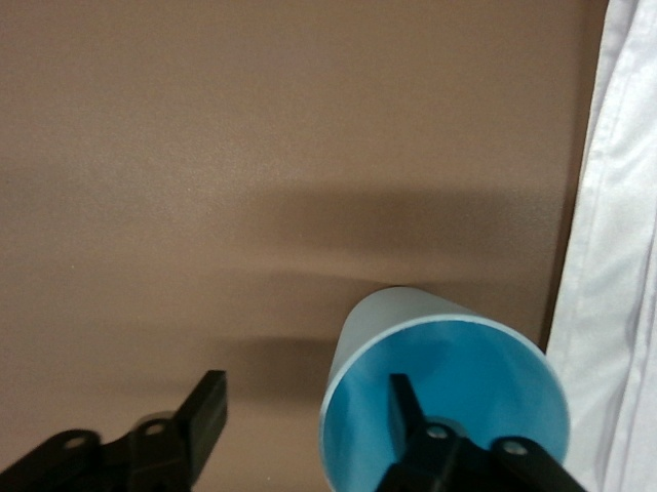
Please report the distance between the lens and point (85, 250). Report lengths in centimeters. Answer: Looks like 19.3 cm.
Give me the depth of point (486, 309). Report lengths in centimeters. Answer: Roughly 20.0 cm from the viewpoint.
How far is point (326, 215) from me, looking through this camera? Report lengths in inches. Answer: The camera is 7.6 in from point (326, 215).
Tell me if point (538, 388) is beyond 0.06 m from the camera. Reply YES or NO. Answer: YES
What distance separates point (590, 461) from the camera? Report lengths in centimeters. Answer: Close to 20.9 cm.
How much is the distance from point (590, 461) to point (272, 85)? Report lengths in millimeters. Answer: It comes to 252 mm.
